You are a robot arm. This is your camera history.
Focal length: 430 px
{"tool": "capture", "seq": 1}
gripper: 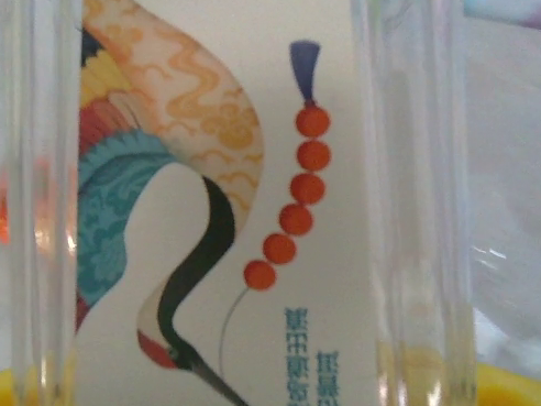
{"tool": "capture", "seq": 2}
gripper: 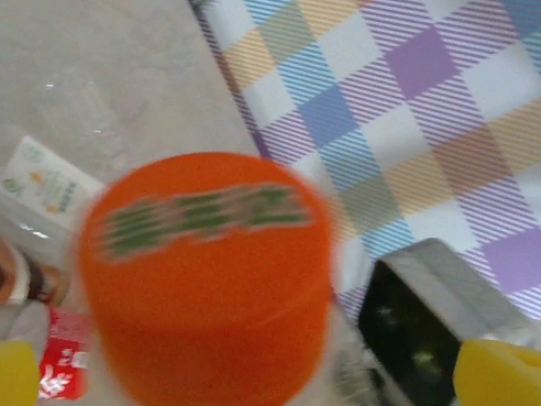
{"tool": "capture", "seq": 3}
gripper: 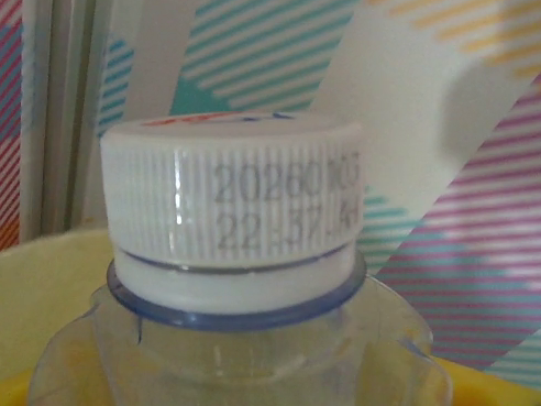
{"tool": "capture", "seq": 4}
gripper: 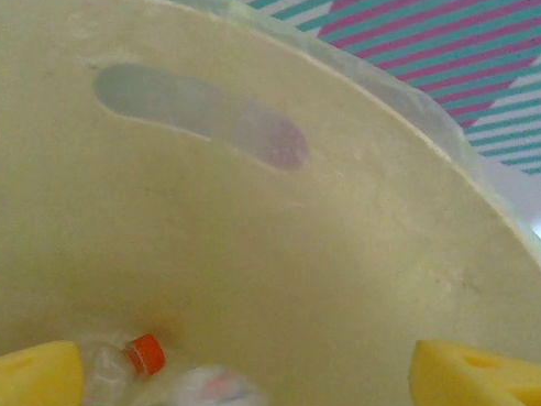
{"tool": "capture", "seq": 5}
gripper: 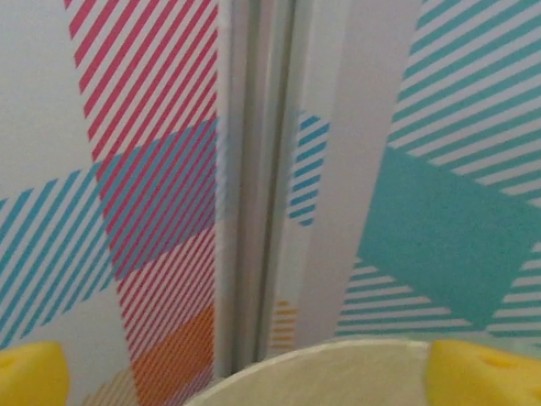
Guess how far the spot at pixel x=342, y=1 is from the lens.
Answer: Close to 23.2 centimeters.
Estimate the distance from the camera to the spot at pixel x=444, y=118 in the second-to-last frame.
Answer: Approximately 21.6 centimeters.
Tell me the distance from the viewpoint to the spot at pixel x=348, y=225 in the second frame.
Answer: 80.6 centimeters from the camera.
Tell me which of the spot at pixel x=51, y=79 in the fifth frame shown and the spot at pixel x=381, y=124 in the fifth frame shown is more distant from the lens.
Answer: The spot at pixel x=381, y=124 in the fifth frame shown is deeper.
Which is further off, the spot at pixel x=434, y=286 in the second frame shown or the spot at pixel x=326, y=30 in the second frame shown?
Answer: The more distant is the spot at pixel x=326, y=30 in the second frame shown.
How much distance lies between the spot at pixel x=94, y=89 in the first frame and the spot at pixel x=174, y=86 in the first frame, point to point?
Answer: ~1.3 centimeters
